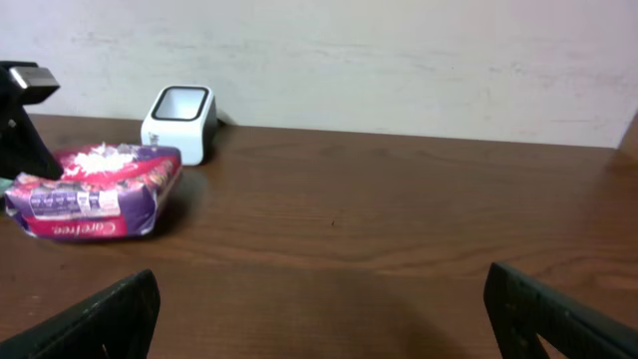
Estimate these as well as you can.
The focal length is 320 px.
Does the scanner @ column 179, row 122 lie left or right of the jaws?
Left.
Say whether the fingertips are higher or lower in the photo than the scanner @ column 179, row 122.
Lower.
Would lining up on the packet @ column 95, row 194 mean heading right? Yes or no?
No.
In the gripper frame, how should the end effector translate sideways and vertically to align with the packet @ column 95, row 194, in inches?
7.8 in to the left, 2.4 in down.
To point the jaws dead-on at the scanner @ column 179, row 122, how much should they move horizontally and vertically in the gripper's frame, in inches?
7.6 in to the left, 1.8 in down.
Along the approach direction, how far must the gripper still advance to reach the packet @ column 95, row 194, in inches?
About 7.1 in.
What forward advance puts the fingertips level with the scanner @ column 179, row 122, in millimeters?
About 369 mm.
